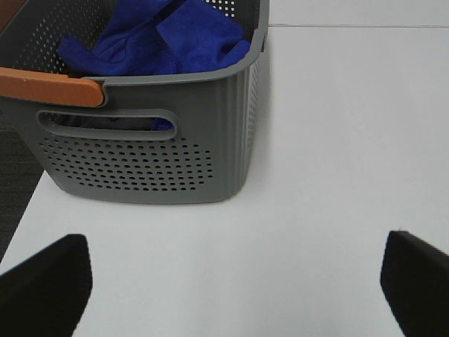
Lateral shift needed to align the end effector with the grey perforated basket @ (149,159)?
[A] left 8.1cm [B] right 8.1cm
=> [A] left 8.1cm
To point my fingers straight at the orange handle @ (48,88), up or down in my image?
[A] up [B] down
=> [A] up
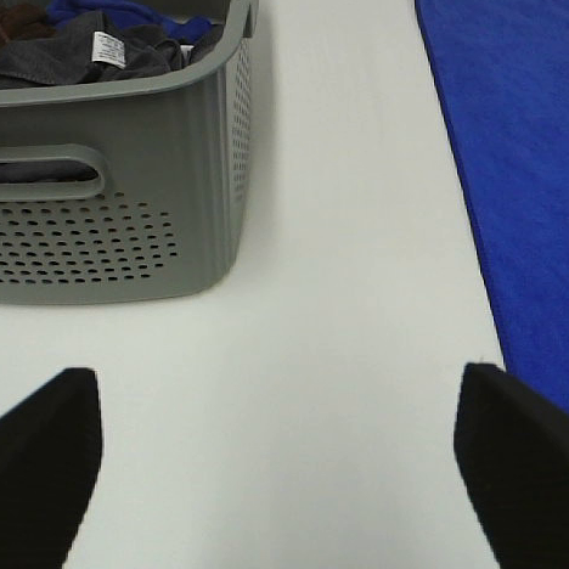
Lateral shift needed to align the end effector with the grey basket @ (74,218)?
[A] left 10.8cm [B] right 10.8cm
=> [A] left 10.8cm
